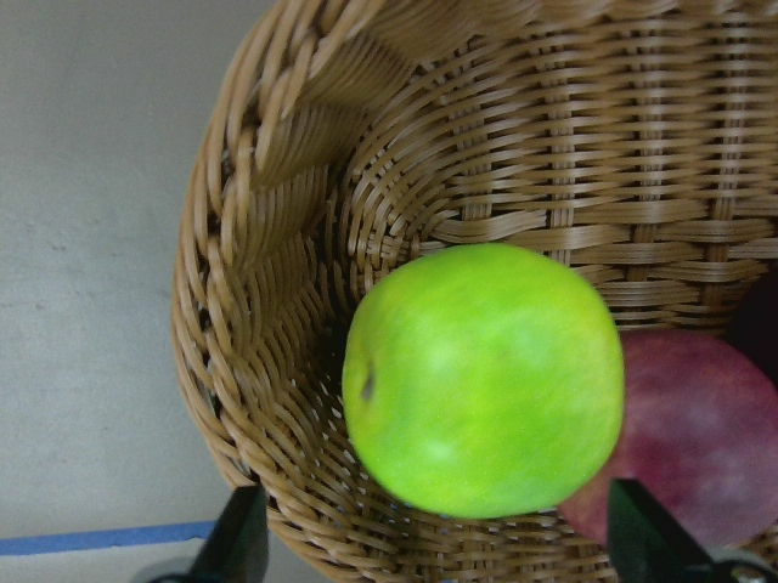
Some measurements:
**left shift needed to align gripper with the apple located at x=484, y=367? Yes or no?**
no

